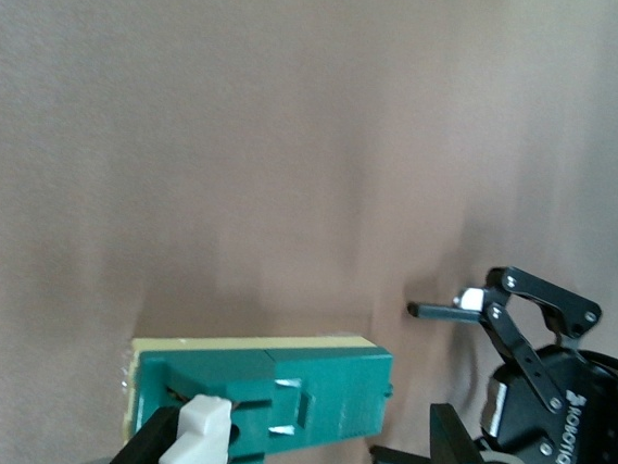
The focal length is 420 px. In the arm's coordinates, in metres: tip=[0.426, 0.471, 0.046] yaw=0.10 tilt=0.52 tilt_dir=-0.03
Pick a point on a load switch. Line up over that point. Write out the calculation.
Load switch: at (278, 404)
Where the gripper would land: (288, 392)
Gap right in the picture: about -0.005 m
Gap up in the picture: about -0.003 m
Picture right, in the arm's axes = (cos(yaw), sin(yaw)) = (cos(0.10), sin(0.10)) = (0.995, 0.100)
Picture up, in the arm's axes = (-sin(yaw), cos(yaw)) = (-0.100, 0.995)
Move = gap right * picture right + gap up * picture up = -0.005 * (0.995, 0.100) + (-0.003) * (-0.100, 0.995) = (-0.005, -0.003) m
New position = tip + move = (0.426, 0.471) + (-0.005, -0.003) = (0.421, 0.468) m
Length of the move = sqrt((-0.005)^2 + (-0.003)^2) = 0.006 m
Lined up to begin with (within 0.02 m)? 0.006 < 0.02, so yes
